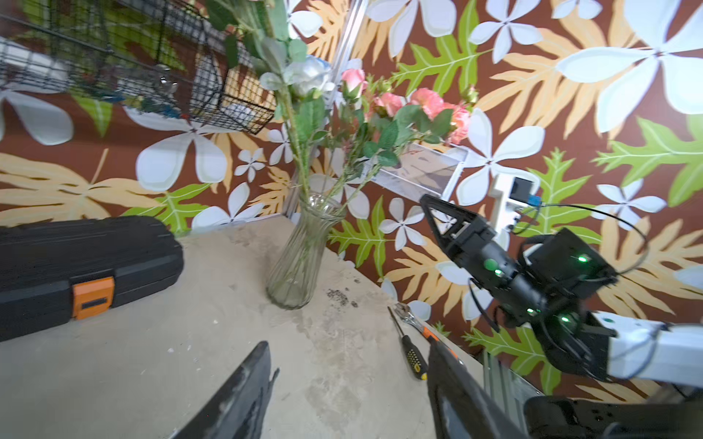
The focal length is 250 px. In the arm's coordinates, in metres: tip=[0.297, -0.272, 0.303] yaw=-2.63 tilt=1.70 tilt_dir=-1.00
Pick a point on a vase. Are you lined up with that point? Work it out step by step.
Vase: pixel (291, 282)
Spot straight below the gripper: below the image
Offset right in the image ~ -0.032 m
Offset up in the image ~ 0.345 m
Image right, in the arm's axes = (cos(yaw), sin(yaw)) = (cos(-2.63), sin(-2.63)) = (-0.872, -0.490)
Image up, in the arm's axes = (-sin(yaw), cos(yaw)) = (0.490, -0.872)
Move = offset right * image right + offset up * image up = -0.032 * (-0.872, -0.490) + 0.345 * (0.490, -0.872) = (0.197, -0.285) m
Goal = tip + move = (0.297, -0.272) + (0.197, -0.285) = (0.494, -0.557) m
Distance to move = sqrt(0.197**2 + (-0.285)**2) = 0.346 m
Lined up (within 0.02 m)? 0.346 >= 0.02, so no
